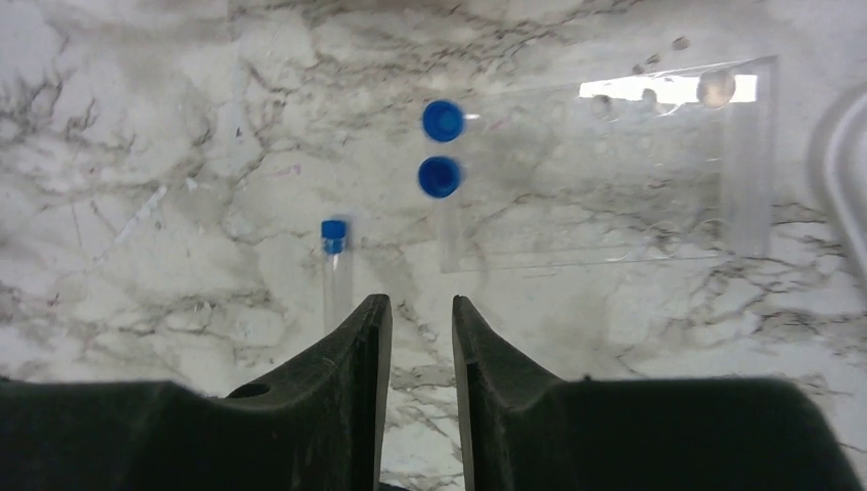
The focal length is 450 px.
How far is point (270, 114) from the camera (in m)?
0.239
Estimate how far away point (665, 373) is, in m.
0.228
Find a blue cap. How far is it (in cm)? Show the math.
Position in the image: (444, 115)
Edges: (443, 99), (443, 141)
Apparent size = 141 − 99 = 42 px
Real size ≈ 1.3 cm
Depth = focal length × real size ÷ apparent size = 450 × 1.3 ÷ 42 = 13.9 cm
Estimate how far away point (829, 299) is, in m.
0.202
